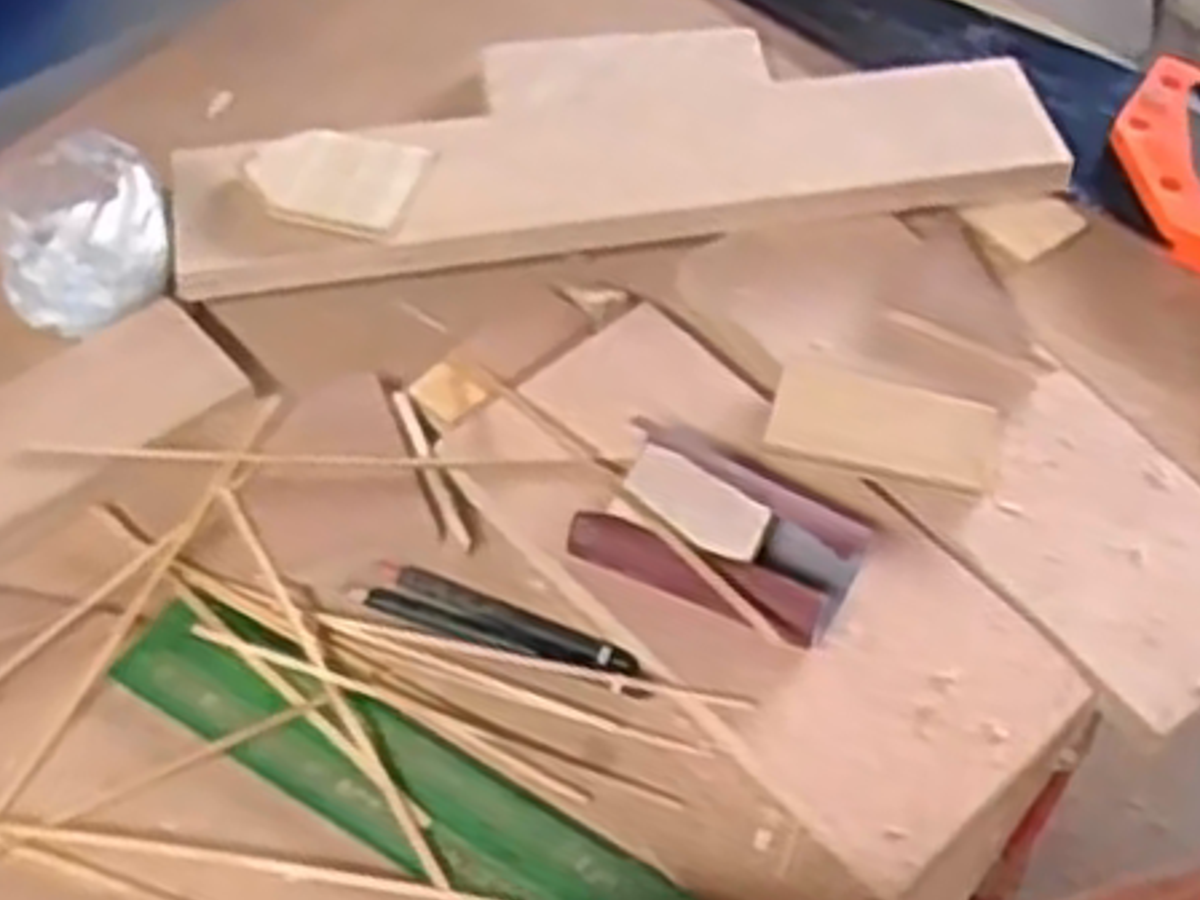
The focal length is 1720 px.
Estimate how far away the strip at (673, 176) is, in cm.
77.9
